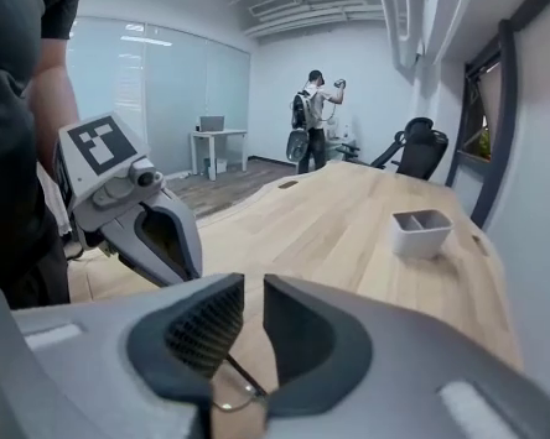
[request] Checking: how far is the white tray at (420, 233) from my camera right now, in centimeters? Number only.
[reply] 34.9
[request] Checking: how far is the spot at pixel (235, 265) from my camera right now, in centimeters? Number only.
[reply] 33.7
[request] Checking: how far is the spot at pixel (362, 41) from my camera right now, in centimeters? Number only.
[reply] 215.6
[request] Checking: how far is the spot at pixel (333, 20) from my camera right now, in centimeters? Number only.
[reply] 197.7
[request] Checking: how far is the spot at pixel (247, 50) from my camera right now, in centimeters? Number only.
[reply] 286.2
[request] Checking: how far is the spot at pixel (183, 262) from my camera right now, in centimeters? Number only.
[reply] 17.7
